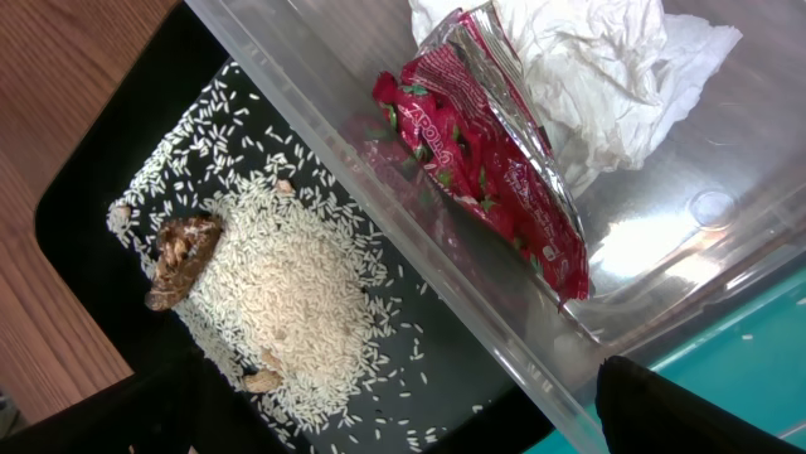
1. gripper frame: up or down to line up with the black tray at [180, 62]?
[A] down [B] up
[B] up
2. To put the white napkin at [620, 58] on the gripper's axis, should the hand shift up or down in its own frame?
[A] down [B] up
[B] up
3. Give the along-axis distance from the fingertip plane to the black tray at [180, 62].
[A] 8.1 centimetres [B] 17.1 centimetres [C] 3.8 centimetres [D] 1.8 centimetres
[B] 17.1 centimetres
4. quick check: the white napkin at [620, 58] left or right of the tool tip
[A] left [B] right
[B] right
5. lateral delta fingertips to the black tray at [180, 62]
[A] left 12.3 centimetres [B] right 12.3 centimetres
[A] left 12.3 centimetres
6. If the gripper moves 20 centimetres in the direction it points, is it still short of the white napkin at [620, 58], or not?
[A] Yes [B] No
[B] No
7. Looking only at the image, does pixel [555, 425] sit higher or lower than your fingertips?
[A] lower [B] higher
[A] lower
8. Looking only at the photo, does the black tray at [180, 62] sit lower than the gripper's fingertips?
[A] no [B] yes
[A] no
